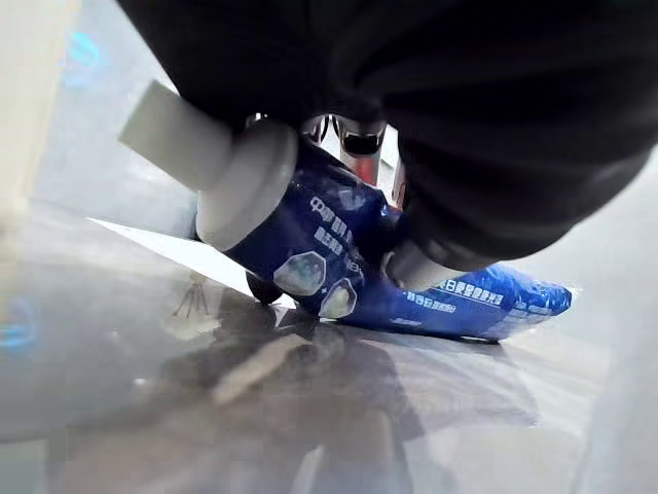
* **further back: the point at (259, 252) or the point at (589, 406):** the point at (589, 406)
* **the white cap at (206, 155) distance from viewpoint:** 0.069 meters
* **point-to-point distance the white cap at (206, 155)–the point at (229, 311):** 0.048 meters
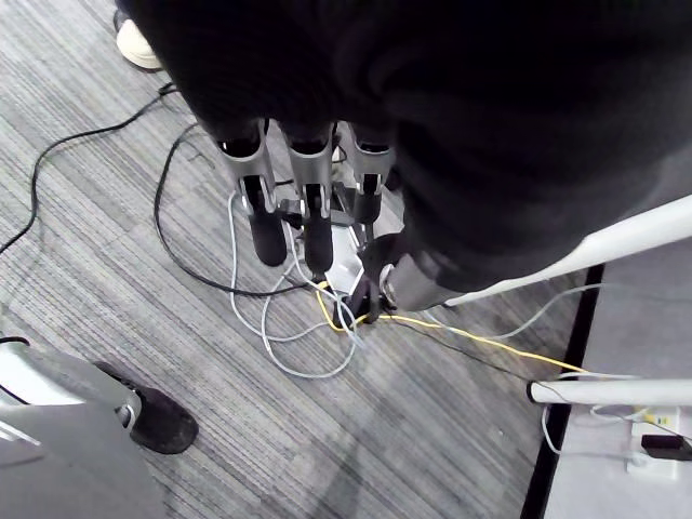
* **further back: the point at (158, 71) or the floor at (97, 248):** the point at (158, 71)
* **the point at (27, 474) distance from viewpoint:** 0.131 meters
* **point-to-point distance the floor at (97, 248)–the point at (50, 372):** 0.271 meters
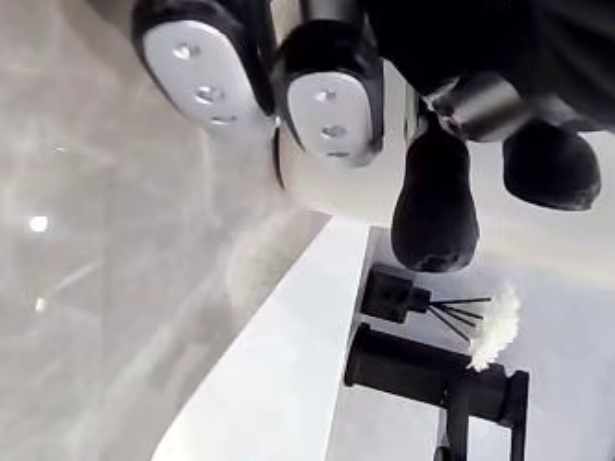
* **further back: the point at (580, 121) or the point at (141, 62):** the point at (141, 62)
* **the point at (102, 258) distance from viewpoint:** 0.110 meters
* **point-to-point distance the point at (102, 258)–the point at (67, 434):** 0.038 meters
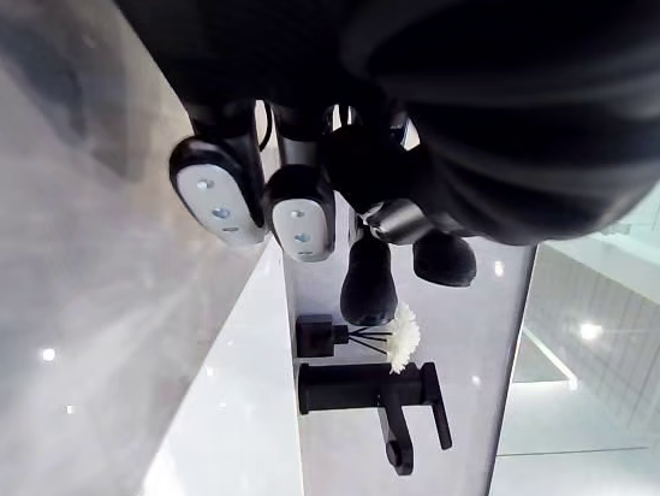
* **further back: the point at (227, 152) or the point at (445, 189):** the point at (227, 152)
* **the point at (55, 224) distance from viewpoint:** 0.069 meters
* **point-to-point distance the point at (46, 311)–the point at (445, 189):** 0.076 meters
